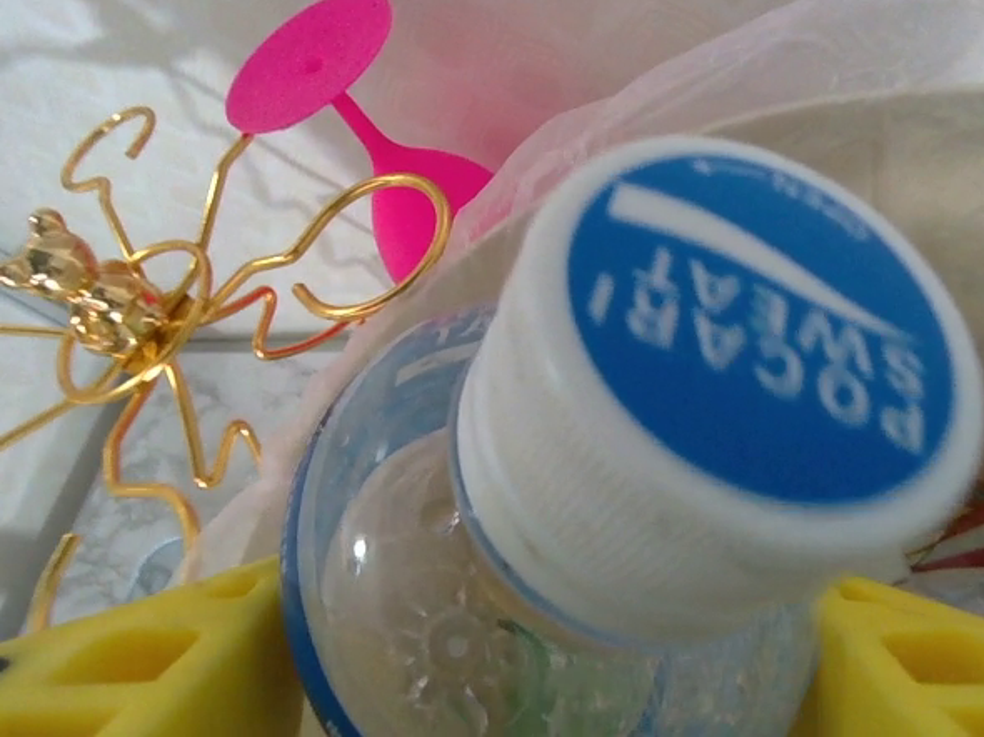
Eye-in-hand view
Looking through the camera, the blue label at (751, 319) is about 5cm away.
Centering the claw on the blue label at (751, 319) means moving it 2cm to the right and 5cm up.
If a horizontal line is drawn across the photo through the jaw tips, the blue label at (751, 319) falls above it.
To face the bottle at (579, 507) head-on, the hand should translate 0cm to the right and 4cm up.
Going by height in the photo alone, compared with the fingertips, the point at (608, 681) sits lower.
